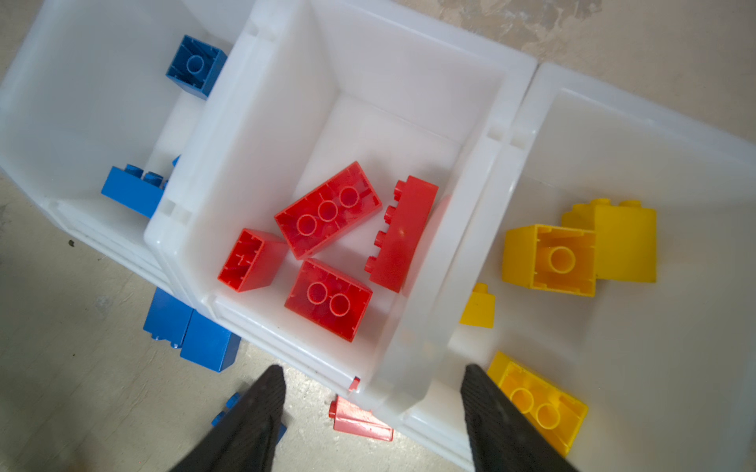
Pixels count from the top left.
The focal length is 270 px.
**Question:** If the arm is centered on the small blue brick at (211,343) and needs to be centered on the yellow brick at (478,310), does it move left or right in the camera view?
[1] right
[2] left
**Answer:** [1] right

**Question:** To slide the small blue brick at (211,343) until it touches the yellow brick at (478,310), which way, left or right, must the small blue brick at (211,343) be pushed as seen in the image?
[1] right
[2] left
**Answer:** [1] right

